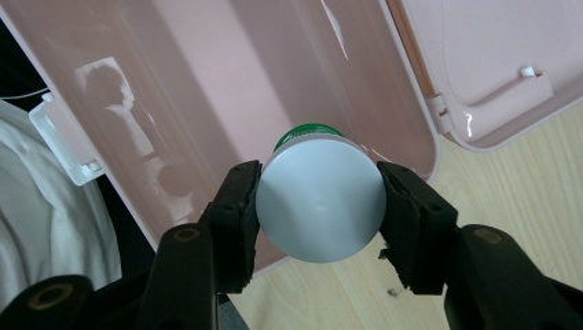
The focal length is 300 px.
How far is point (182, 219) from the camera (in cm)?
27.6
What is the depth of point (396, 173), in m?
0.088
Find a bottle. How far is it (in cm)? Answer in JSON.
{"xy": [319, 200], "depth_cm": 8.3}
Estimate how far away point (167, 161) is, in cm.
26.8
